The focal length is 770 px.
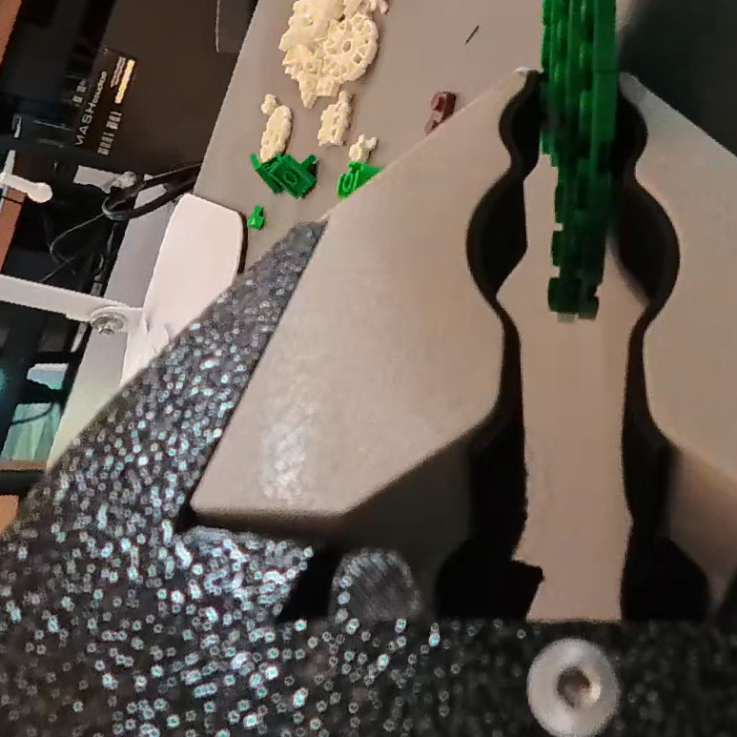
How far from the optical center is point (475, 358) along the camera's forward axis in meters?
0.080

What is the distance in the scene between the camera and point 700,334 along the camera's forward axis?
0.076 m

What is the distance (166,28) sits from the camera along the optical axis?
0.567 m

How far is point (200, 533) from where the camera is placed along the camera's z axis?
0.242 feet
